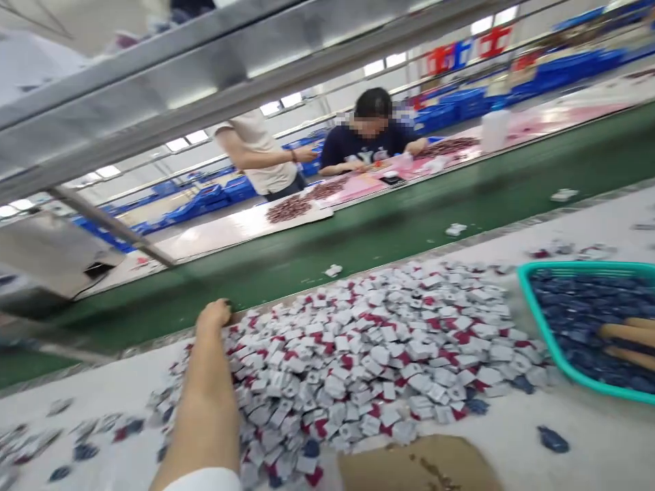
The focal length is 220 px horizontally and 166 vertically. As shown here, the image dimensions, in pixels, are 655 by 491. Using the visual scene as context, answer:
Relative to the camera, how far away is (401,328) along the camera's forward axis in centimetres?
30.9

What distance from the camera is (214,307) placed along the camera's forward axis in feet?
1.561

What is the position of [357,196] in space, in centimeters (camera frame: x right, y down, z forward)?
(11.4, -25.6, 86.4)

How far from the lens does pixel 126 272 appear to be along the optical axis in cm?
99.0

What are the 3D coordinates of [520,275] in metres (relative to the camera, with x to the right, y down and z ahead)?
(0.299, 0.062, 0.355)

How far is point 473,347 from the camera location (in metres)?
0.285

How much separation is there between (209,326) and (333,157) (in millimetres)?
1163

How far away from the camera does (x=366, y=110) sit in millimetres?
936

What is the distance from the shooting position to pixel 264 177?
1.229m

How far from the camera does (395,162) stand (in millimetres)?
989

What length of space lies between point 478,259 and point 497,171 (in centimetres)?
53.7

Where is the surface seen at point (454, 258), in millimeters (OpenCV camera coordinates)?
(258, 37, 460)

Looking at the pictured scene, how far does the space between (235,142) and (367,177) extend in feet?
2.041

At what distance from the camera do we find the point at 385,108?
3.090 feet

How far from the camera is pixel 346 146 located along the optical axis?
45.50 inches

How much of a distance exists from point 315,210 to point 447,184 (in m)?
0.470
